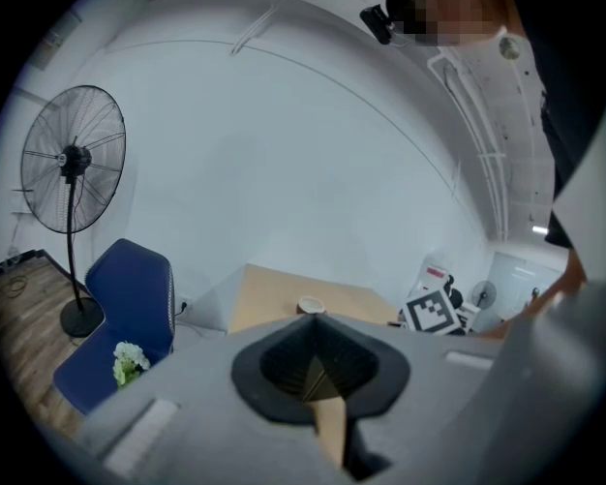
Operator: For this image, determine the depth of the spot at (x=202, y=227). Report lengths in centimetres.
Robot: 71.7
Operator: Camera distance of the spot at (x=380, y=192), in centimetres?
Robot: 99.4
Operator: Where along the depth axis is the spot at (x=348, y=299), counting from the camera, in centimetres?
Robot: 79.4
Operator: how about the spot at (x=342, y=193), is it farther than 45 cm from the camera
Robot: Yes.
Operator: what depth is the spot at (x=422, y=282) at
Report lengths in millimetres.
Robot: 1326
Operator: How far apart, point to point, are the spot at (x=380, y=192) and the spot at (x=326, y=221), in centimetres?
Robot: 51.3
